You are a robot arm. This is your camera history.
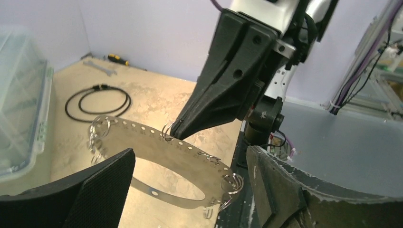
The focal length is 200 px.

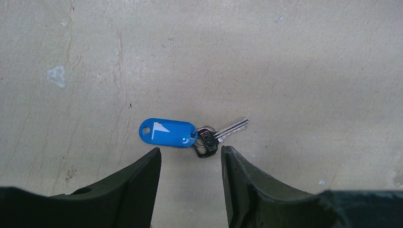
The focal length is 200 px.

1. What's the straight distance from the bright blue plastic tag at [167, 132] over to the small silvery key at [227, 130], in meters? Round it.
Around 0.05 meters.
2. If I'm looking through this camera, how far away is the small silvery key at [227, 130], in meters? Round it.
Around 0.18 meters.
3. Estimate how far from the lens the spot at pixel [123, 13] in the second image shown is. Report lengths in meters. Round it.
Around 0.16 meters.
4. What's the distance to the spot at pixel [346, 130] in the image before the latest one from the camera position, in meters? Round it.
Around 0.64 meters.
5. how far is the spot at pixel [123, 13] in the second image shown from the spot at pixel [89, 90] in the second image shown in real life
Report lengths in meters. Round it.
Around 0.07 meters.
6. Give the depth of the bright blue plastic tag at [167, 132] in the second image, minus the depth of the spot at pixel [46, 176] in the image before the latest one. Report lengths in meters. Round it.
-0.22 meters.
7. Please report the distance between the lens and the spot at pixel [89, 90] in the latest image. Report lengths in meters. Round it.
Around 0.17 meters.
